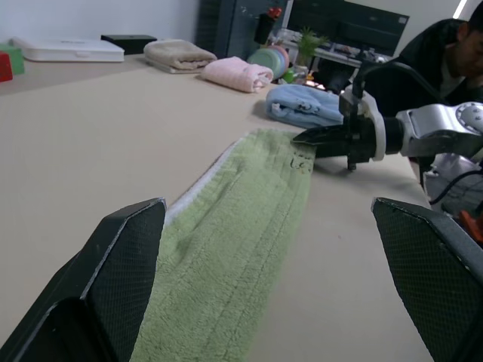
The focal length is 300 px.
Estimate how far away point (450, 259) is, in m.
0.064
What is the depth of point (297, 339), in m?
0.181
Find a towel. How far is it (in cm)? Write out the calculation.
Position in the image: (234, 73)
Opposite edges: (209, 64), (269, 84)
Apparent span = sqrt((269 - 209)**2 + (84 - 64)**2) = 63 px
Physical span ~ 15.3 cm
Depth = focal length * physical span / apparent span = 300 * 15.3 / 63 = 72.9 cm
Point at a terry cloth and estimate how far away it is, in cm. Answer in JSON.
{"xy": [306, 107], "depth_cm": 54.4}
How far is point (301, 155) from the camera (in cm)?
39.4
